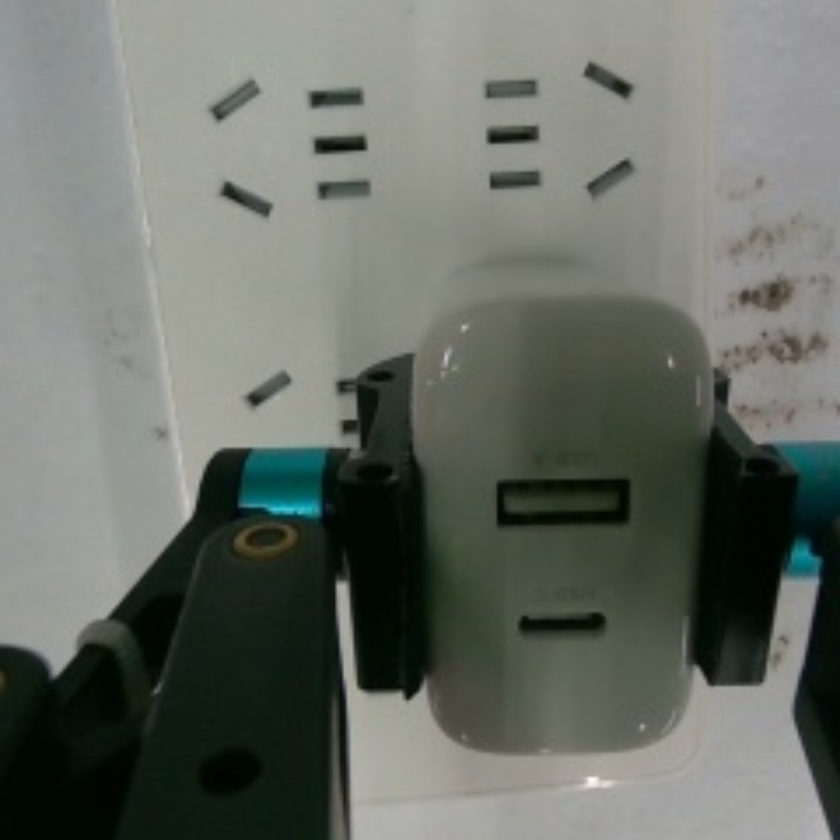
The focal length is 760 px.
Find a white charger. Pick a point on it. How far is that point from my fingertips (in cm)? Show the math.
Where the fingertips would meet: at (521, 463), depth ≈ 11.2 cm
White charger: at (561, 397), depth ≈ 8.4 cm
Ahead = object depth - fingertip depth = 8.4 - 11.2 = -2.8 cm
Right of the fingertips ≈ 0.2 cm
Down from the fingertips ≈ -0.9 cm
Distance = √(ahead² + right² + down²) = √((-2.8)² + 0.2² + (-0.9)²) = 2.9 cm
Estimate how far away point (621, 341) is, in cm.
8.3
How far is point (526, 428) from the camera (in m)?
0.084
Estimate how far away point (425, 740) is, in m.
0.131
